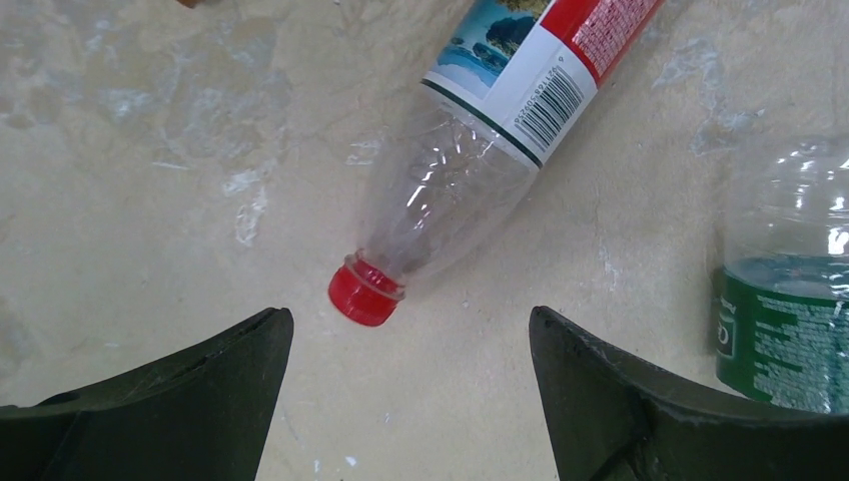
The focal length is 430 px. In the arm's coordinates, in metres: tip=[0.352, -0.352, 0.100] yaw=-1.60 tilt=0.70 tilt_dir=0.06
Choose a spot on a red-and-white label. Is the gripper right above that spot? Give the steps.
Red-and-white label: pixel (532, 54)
Going straight down, the gripper lands at: (422, 282)
Offset right in the image ≈ 0.040 m
Offset up in the image ≈ 0.089 m
Image right, in the arm's axes = (cos(yaw), sin(yaw)) = (cos(-1.60), sin(-1.60)) = (-0.029, -1.000)
Image up, in the arm's axes = (-sin(yaw), cos(yaw)) = (1.000, -0.029)
Move = offset right × image right + offset up × image up = 0.040 × (-0.029, -1.000) + 0.089 × (1.000, -0.029) = (0.088, -0.043) m
New position = tip + move = (0.352, -0.352) + (0.088, -0.043) = (0.440, -0.395) m
Distance to move = √(0.088² + (-0.043)²) = 0.098 m
Lined up (within 0.02 m)? 0.098 ≥ 0.02, so no
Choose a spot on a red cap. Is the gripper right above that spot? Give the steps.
Red cap: pixel (366, 295)
Going straight down, the gripper lands at: (422, 282)
Offset right in the image ≈ -0.024 m
Offset up in the image ≈ -0.004 m
Image right, in the arm's axes = (cos(yaw), sin(yaw)) = (cos(-1.60), sin(-1.60)) = (-0.029, -1.000)
Image up, in the arm's axes = (-sin(yaw), cos(yaw)) = (1.000, -0.029)
Move = offset right × image right + offset up × image up = -0.024 × (-0.029, -1.000) + (-0.004) × (1.000, -0.029) = (-0.003, 0.024) m
New position = tip + move = (0.352, -0.352) + (-0.003, 0.024) = (0.349, -0.328) m
Distance to move = √((-0.003)² + 0.024²) = 0.024 m
Lined up (within 0.02 m)? 0.024 ≥ 0.02, so no
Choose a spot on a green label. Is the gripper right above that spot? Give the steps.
Green label: pixel (782, 331)
Going straight down, the gripper lands at: (422, 282)
Offset right in the image ≈ 0.149 m
Offset up in the image ≈ -0.015 m
Image right, in the arm's axes = (cos(yaw), sin(yaw)) = (cos(-1.60), sin(-1.60)) = (-0.029, -1.000)
Image up, in the arm's axes = (-sin(yaw), cos(yaw)) = (1.000, -0.029)
Move = offset right × image right + offset up × image up = 0.149 × (-0.029, -1.000) + (-0.015) × (1.000, -0.029) = (-0.019, -0.149) m
New position = tip + move = (0.352, -0.352) + (-0.019, -0.149) = (0.333, -0.501) m
Distance to move = √((-0.019)² + (-0.149)²) = 0.150 m
Lined up (within 0.02 m)? 0.150 ≥ 0.02, so no
